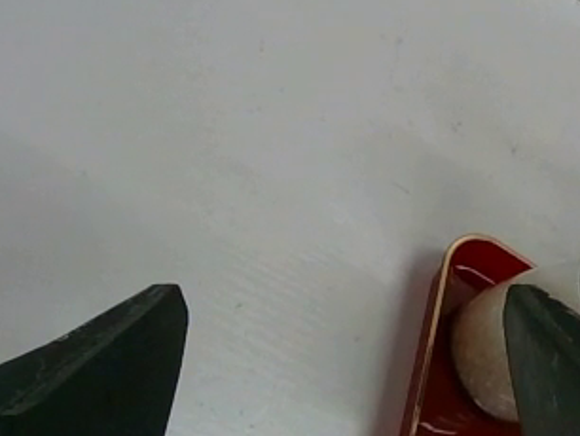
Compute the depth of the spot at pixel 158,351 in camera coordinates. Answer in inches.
About 5.3 inches
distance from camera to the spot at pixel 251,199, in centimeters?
About 31.9 centimeters
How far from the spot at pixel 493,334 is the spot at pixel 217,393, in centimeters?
About 12.0 centimeters
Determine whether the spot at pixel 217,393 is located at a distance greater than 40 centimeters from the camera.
No
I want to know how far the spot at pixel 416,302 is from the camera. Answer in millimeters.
About 336 millimeters
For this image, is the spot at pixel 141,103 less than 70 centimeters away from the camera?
Yes
